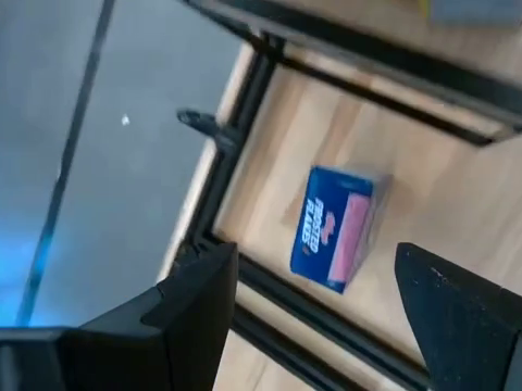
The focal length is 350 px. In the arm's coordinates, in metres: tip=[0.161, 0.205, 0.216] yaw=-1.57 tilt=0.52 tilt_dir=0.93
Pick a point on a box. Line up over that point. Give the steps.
Box: at (344, 197)
Spot straight below the gripper: (407, 208)
Gap right in the picture ≈ -0.021 m
Gap up in the picture ≈ 0.015 m
Picture right, in the arm's axes = (cos(yaw), sin(yaw)) = (cos(-1.57), sin(-1.57)) = (0.001, -1.000)
Picture up, in the arm's axes = (-sin(yaw), cos(yaw)) = (1.000, 0.001)
Move = gap right × picture right + gap up × picture up = -0.021 × (0.001, -1.000) + 0.015 × (1.000, 0.001) = (0.015, 0.021) m
Target = tip + move = (0.161, 0.205) + (0.015, 0.021) = (0.176, 0.226) m
Distance to move = √(0.015² + 0.021²) = 0.026 m
Already lined up (within 0.02 m)? 0.026 ≥ 0.02, so no
